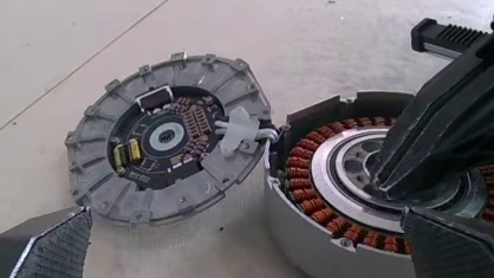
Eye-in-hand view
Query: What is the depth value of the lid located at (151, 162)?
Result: 190 millimetres.
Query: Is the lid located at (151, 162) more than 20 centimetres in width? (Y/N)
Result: N
